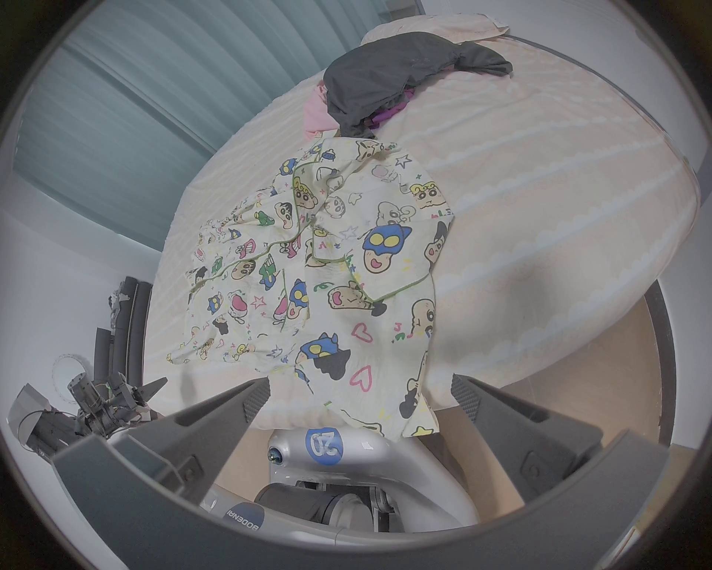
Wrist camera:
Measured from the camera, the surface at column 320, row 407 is 0.19m away.
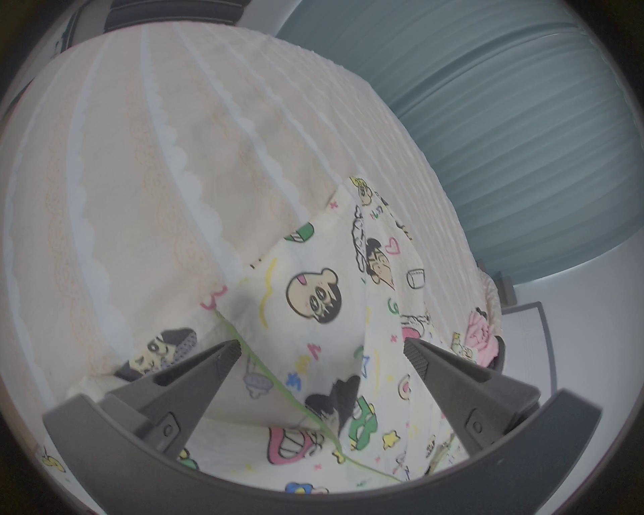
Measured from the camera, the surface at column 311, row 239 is 0.15m away.
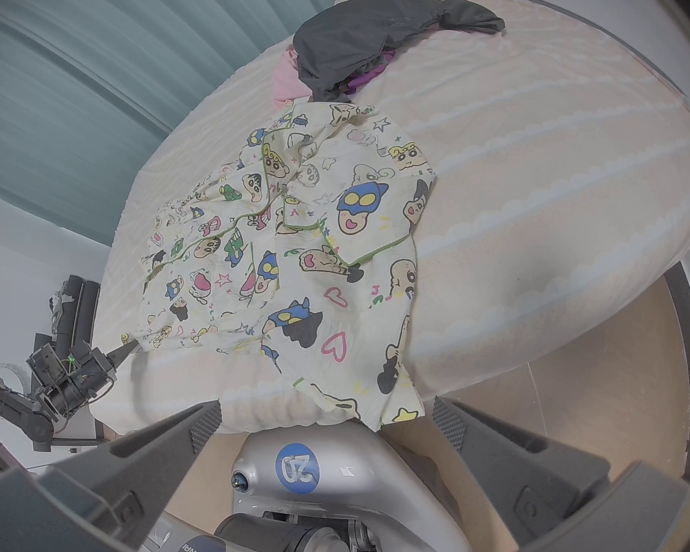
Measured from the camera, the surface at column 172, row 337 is 0.28m away.
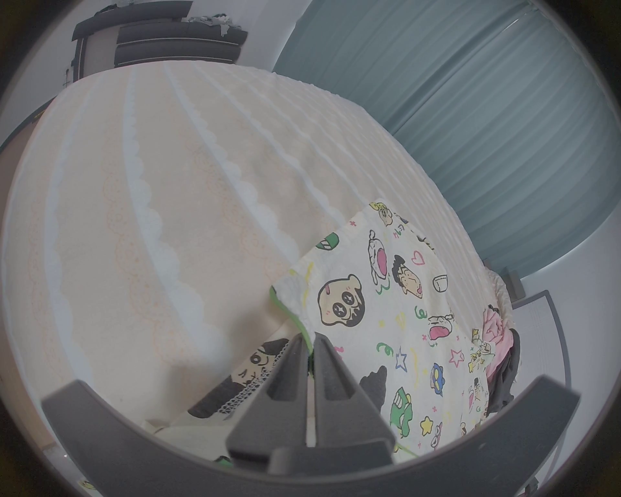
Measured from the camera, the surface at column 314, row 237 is 0.15m away.
